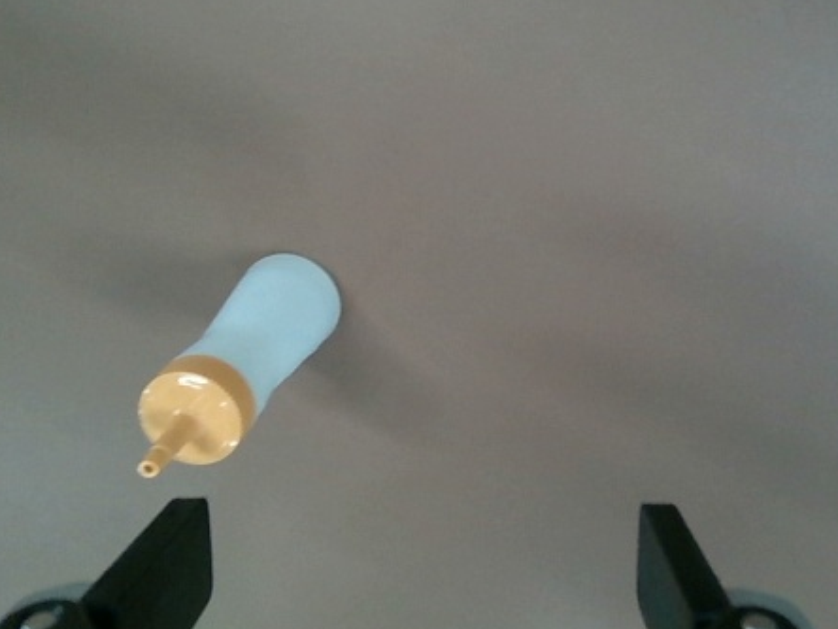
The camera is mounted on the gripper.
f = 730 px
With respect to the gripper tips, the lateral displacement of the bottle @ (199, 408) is 4.9 inches left.
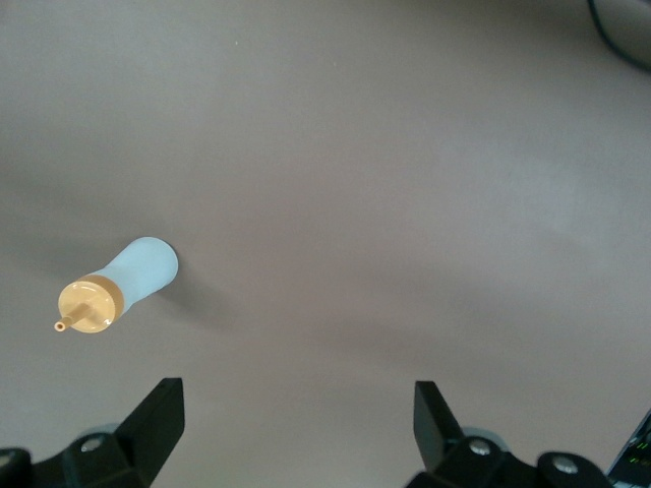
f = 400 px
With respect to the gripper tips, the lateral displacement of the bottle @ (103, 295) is 7.9 inches left.
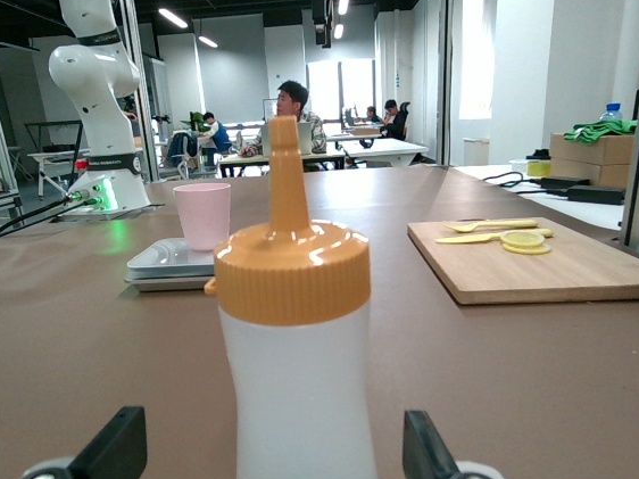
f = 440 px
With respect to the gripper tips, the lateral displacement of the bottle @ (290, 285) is 0.2 inches right.
